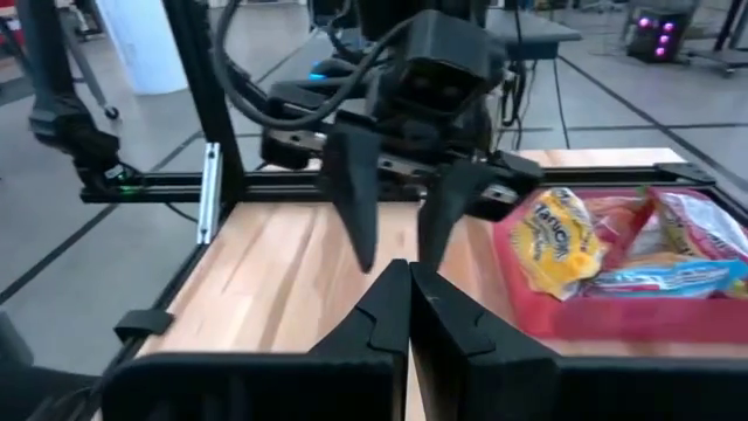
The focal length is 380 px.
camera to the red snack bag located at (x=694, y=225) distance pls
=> 13.7 inches
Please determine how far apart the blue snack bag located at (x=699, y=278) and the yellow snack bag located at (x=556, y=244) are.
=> 4.5 inches
